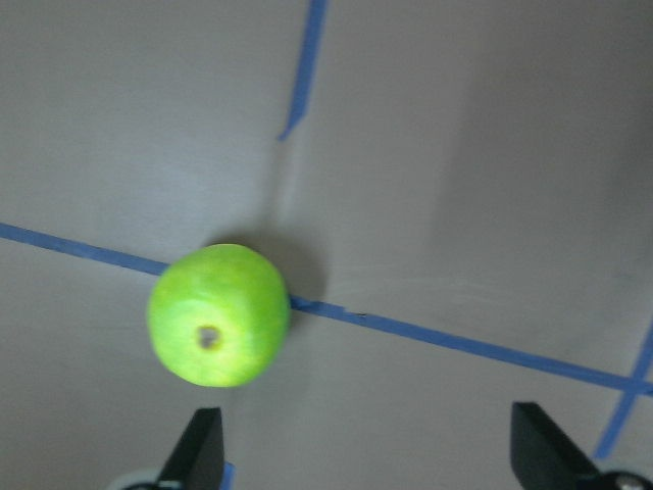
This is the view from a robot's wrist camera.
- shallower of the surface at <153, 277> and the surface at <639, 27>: the surface at <639, 27>
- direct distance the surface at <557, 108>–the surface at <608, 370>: 0.169 meters
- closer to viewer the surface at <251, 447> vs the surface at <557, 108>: the surface at <557, 108>
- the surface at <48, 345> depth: 0.334 meters
